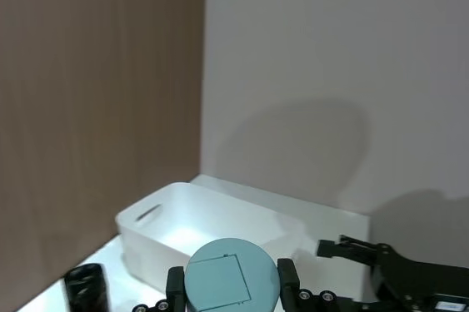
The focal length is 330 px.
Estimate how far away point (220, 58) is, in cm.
85.3
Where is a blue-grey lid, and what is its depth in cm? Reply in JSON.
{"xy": [232, 279], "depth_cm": 17.7}
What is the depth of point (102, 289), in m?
0.383
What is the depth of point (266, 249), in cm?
63.3
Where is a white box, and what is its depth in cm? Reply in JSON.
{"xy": [180, 218], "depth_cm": 72.2}
